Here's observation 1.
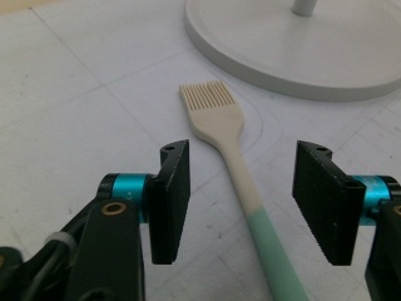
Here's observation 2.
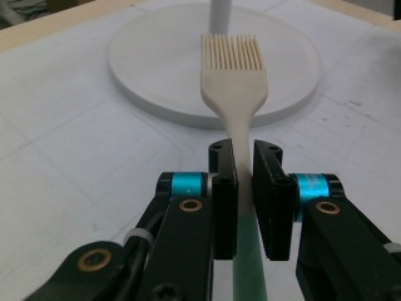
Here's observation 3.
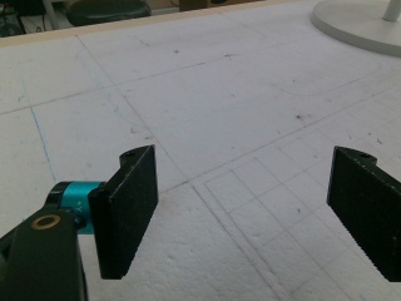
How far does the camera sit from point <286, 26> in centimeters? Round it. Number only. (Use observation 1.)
22
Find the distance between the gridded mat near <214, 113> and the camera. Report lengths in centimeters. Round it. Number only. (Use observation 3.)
21
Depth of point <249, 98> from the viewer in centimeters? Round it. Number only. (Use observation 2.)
12
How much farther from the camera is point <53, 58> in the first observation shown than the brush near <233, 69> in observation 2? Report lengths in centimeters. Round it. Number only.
7
